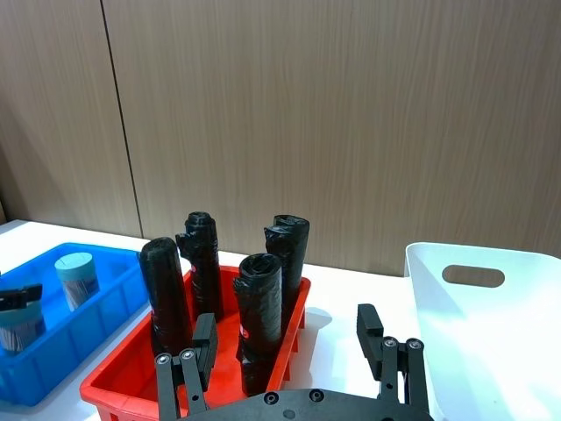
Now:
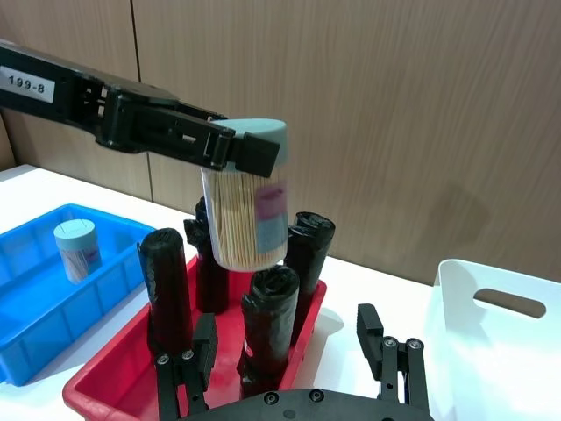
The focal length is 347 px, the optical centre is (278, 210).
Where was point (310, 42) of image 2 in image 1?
[270, 77]
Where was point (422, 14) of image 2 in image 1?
[358, 44]
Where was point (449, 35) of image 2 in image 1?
[382, 58]
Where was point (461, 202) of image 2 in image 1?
[419, 196]
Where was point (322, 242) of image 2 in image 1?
[299, 237]
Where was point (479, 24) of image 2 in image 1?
[404, 47]
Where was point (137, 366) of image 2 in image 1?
[143, 372]
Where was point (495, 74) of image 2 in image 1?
[424, 85]
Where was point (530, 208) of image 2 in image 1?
[477, 192]
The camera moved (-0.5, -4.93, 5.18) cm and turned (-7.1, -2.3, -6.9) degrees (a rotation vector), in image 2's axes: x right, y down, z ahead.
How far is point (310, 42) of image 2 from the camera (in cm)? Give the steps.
Match in image 1: (270, 77)
Lens distortion: small
With the camera's turn undone = (270, 77) rotated by (7.1, 2.3, 6.9) degrees = (304, 26)
Disparity in y = 26 - 42 = -16 px
Pixels from centre = 26 - 210 = -184 px
Depth = (focal length * move down - pixels from centre * move ahead) / disparity = (347 * (-4.93) - (-184) * 5.18) / (-16) = (-1710.71 - (-953.12)) / (-16) = -757.59 / (-16) = 47.3 cm
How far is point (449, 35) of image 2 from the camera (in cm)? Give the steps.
Match in image 1: (382, 58)
Lens distortion: small
With the camera's turn undone = (382, 58) rotated by (7.1, 2.3, 6.9) degrees = (426, 17)
Disparity in x = 426 - 449 = -23 px
Pixels from centre = 426 - 278 = 148 px
Depth = (focal length * move right - pixels from centre * move ahead) / disparity = (347 * (-0.5) - 148 * 5.18) / (-23) = (-173.5 - 766.64) / (-23) = -940.14 / (-23) = 40.9 cm
